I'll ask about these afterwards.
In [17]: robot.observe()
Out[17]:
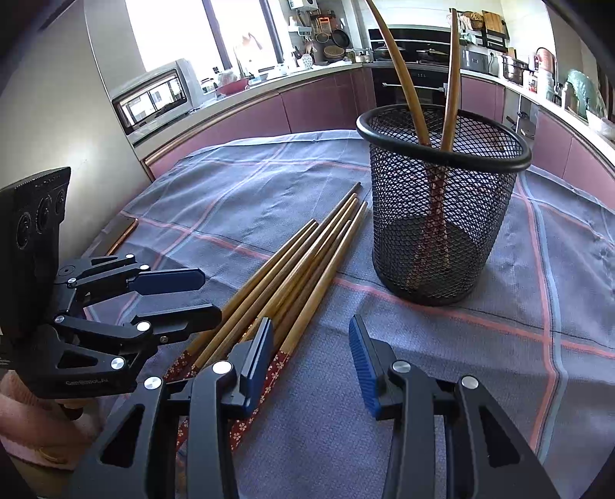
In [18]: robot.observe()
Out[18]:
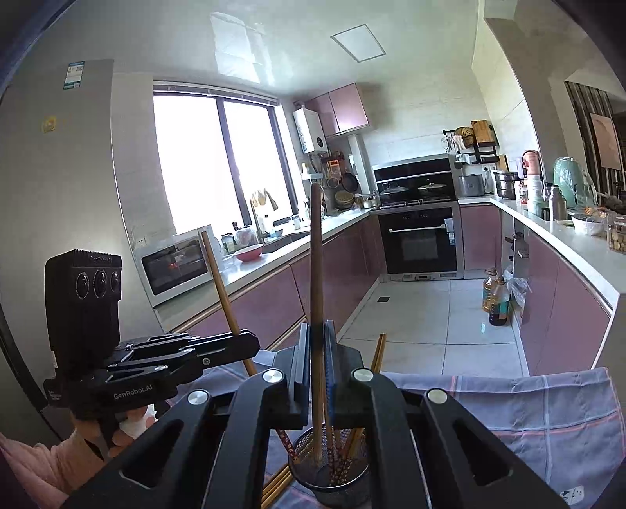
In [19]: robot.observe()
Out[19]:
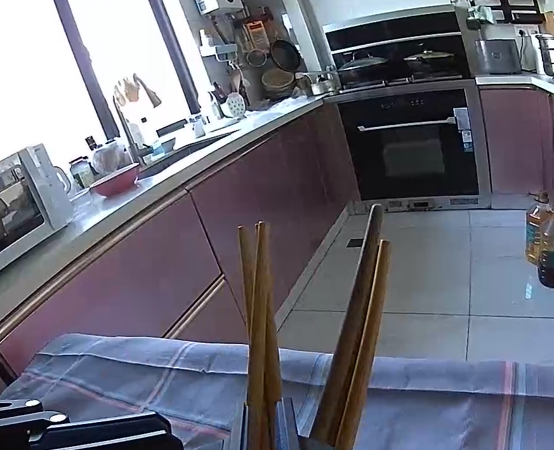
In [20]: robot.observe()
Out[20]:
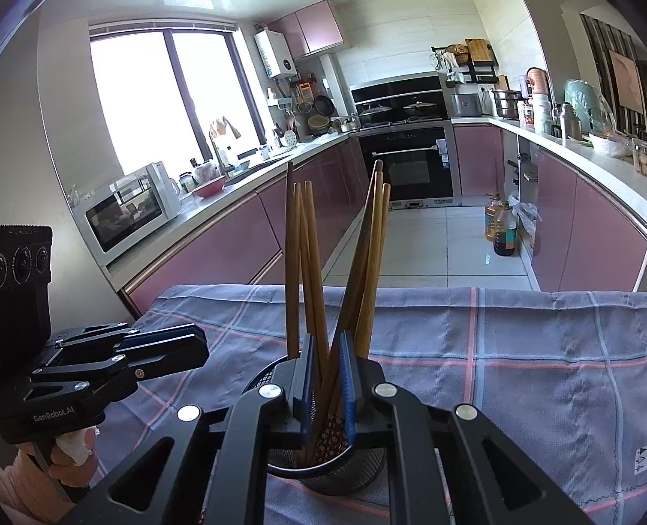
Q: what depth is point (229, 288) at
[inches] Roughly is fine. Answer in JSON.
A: {"answer_in": 18}
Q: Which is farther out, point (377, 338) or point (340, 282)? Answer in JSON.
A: {"answer": "point (340, 282)"}
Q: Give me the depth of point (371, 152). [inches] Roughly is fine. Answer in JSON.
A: {"answer_in": 85}
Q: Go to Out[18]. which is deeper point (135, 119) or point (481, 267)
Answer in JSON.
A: {"answer": "point (481, 267)"}
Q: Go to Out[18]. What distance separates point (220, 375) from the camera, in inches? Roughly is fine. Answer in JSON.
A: {"answer_in": 19}
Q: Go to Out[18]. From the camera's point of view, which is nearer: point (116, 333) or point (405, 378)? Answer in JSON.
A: {"answer": "point (116, 333)"}
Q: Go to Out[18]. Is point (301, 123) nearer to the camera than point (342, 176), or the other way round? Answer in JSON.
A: {"answer": "point (301, 123)"}
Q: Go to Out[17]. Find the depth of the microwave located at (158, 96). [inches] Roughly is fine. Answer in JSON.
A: {"answer_in": 22}
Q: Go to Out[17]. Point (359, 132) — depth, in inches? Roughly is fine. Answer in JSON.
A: {"answer_in": 4}
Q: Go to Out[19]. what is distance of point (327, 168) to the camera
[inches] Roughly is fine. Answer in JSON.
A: {"answer_in": 91}
